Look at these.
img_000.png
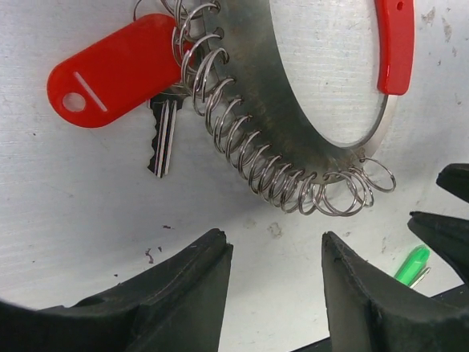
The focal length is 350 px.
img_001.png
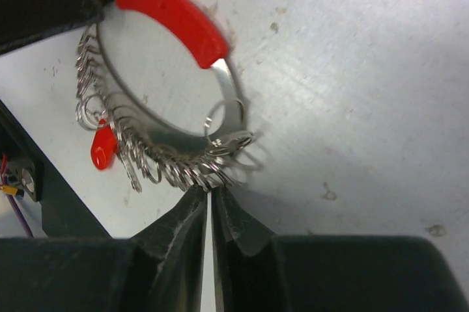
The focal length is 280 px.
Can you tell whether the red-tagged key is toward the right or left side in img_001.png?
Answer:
left
